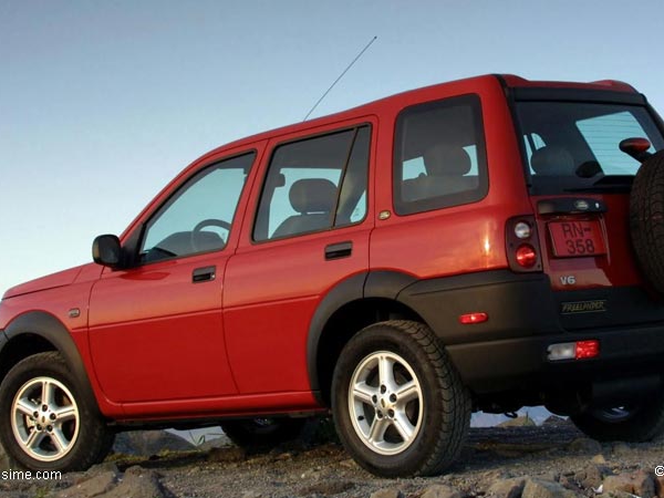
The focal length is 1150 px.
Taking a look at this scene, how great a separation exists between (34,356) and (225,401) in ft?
5.62

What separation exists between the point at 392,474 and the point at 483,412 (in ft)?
2.20

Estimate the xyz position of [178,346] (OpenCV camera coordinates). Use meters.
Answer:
(-0.88, 0.56, 6.66)

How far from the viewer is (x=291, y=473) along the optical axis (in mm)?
6569

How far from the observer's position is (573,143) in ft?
19.3

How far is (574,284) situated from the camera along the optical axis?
5.32 meters

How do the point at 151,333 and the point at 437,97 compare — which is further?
the point at 151,333

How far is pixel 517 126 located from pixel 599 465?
5.47ft

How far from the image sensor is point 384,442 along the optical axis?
5.68m

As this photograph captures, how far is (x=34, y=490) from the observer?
6.37 meters

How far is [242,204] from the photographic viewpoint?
653cm

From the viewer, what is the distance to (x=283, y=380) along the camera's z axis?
6143 millimetres

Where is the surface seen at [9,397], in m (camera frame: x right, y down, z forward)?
(-2.13, 0.98, 7.63)

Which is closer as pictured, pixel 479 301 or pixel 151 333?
pixel 479 301

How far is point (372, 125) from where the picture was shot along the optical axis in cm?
596

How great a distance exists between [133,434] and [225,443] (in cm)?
235

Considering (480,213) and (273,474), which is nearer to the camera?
(480,213)

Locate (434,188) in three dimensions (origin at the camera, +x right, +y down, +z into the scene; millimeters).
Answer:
(495, -292, 5574)

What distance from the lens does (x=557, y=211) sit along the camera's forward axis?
527cm

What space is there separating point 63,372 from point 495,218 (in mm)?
3409

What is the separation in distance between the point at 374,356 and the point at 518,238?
0.97 metres
